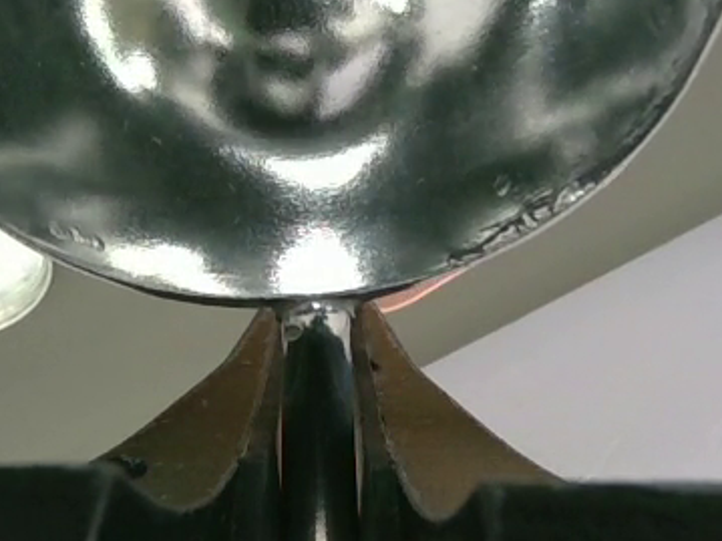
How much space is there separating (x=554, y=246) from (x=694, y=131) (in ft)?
0.39

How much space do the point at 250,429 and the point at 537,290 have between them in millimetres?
515

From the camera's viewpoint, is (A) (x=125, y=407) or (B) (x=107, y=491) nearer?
(B) (x=107, y=491)

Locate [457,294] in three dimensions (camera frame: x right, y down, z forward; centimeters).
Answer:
(6.6, 1.6, 54.6)

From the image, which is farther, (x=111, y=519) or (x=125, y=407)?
(x=125, y=407)

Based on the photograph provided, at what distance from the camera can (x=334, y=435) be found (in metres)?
0.10

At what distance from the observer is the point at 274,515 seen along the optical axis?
0.09 meters

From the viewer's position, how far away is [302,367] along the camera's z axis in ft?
0.37

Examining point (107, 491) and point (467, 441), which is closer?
point (107, 491)

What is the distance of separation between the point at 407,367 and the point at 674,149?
1.535 ft

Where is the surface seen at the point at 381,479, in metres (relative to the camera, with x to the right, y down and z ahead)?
(0.002, 0.020, 0.076)

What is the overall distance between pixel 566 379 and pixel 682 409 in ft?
0.28

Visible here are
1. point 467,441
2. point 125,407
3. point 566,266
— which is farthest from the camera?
point 566,266

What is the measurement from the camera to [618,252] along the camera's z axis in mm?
590

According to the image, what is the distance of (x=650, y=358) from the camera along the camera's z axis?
617 millimetres

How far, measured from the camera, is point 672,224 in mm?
593

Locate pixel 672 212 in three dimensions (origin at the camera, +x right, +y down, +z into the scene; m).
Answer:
(0.228, -0.043, 0.578)

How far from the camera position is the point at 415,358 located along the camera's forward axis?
0.58 metres

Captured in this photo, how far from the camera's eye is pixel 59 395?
0.46 meters

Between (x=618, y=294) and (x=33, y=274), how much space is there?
0.46 m

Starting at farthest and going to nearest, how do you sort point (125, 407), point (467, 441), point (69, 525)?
point (125, 407)
point (467, 441)
point (69, 525)

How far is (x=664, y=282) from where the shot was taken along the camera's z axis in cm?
64.8

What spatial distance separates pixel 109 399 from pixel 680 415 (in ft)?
1.32
